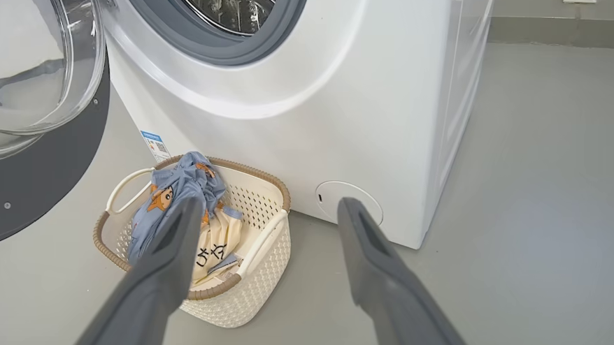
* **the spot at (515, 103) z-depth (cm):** 77.2
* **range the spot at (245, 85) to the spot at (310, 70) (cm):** 11.4
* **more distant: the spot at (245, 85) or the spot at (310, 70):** spot at (245, 85)
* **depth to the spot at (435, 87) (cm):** 33.7
